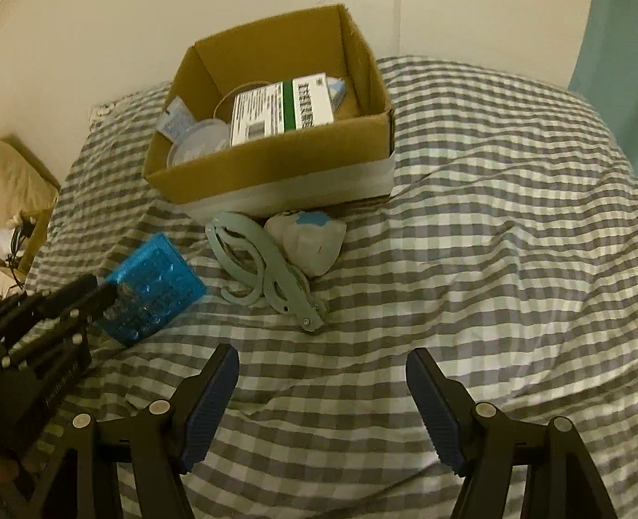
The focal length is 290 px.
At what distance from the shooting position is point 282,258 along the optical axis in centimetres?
20.9

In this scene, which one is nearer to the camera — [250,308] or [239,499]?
[239,499]

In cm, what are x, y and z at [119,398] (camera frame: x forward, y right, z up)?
(16.3, -15.0, -10.1)

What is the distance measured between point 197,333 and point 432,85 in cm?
34.8

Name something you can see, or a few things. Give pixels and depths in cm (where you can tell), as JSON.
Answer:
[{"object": "white-and-green medicine carton", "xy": [281, 107], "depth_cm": 19.2}, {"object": "grey-and-white checked bed cover", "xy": [488, 263], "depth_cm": 19.4}, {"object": "cardboard box", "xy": [266, 169], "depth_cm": 18.9}, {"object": "pillow", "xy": [2, 178]}]

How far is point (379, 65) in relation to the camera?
1.037 ft

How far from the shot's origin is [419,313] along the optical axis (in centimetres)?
18.5

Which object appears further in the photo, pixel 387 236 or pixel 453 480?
pixel 387 236

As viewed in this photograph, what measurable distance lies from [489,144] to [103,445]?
1.144 ft

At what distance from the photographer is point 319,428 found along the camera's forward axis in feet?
0.46

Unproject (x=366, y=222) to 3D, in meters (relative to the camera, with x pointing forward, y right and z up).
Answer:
(0.232, 0.038, 0.030)

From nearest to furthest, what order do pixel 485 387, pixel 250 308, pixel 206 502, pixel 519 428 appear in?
pixel 519 428, pixel 206 502, pixel 485 387, pixel 250 308

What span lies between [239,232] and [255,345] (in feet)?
0.29

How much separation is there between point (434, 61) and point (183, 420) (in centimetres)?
42.3

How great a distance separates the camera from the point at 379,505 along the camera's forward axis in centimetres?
10.3

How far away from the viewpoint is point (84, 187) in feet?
0.98

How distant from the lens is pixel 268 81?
31.8 cm

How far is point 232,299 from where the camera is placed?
0.22 meters
